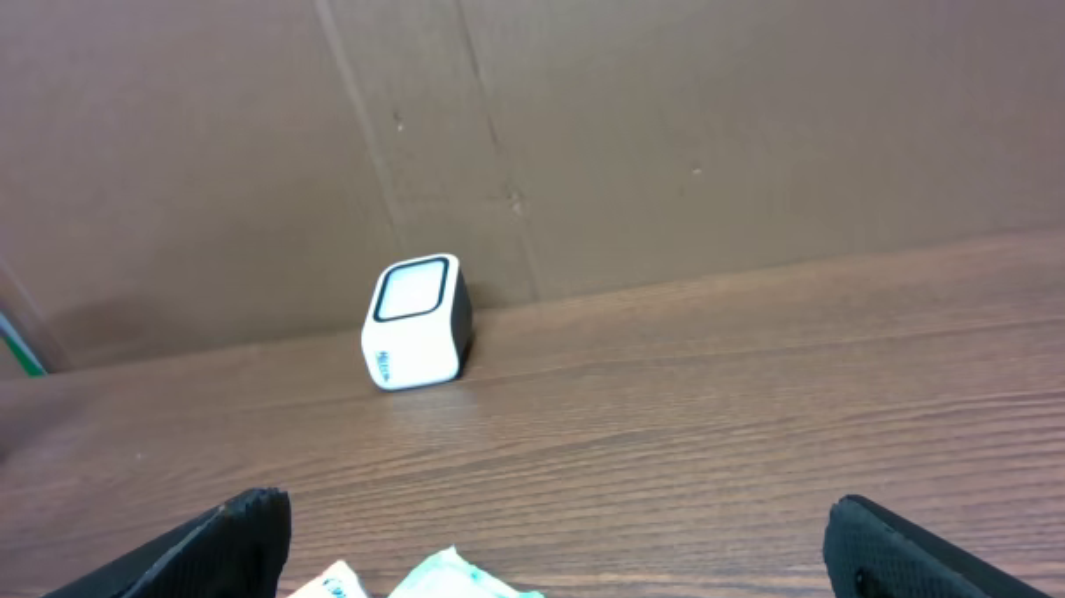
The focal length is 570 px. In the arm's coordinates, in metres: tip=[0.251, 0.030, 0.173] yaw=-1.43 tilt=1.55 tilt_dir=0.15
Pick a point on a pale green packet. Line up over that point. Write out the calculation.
Pale green packet: pixel (450, 597)
Where the gripper would land: below the picture
Offset right in the picture ≈ -0.092 m
Offset up in the picture ≈ 0.120 m
Picture right, in the arm's axes = (cos(yaw), sin(yaw)) = (cos(-1.43), sin(-1.43)) = (0.140, -0.990)
Picture up, in the arm's axes = (-sin(yaw), cos(yaw)) = (0.990, 0.140)
Move = offset right * picture right + offset up * picture up = -0.092 * (0.140, -0.990) + 0.120 * (0.990, 0.140) = (0.106, 0.108) m
New position = tip + move = (0.251, 0.030) + (0.106, 0.108) = (0.357, 0.138) m
Distance to move = sqrt(0.106^2 + 0.108^2) = 0.151 m
Lined up before moving (within 0.02 m)? 0.151 >= 0.02, so no
